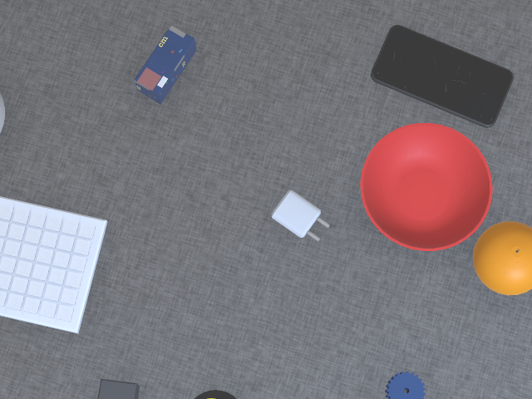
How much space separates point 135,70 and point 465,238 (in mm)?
426

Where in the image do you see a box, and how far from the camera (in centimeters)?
(165, 64), 144.5 centimeters

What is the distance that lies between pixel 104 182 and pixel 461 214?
40.6cm

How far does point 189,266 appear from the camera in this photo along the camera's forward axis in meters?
1.434

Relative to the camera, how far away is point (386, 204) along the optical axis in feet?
4.730

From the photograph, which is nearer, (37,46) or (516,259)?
(516,259)

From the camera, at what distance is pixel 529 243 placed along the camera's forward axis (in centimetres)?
136.6

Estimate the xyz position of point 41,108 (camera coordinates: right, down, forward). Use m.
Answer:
(-0.259, -0.105, 1.476)

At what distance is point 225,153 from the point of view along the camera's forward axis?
1.464 m

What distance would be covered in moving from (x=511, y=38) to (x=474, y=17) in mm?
51

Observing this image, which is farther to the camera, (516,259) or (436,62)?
(436,62)

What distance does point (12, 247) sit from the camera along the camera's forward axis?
55.98 inches

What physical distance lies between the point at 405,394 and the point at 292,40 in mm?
430

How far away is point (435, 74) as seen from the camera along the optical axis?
4.842 feet

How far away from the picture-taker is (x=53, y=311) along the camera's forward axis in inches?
55.34

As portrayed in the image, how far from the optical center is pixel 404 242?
55.28 inches

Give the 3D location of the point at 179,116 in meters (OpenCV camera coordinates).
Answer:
(-0.100, -0.095, 1.474)

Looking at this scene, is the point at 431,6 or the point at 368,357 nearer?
the point at 368,357

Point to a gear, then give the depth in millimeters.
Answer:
(406, 384), 1382 millimeters
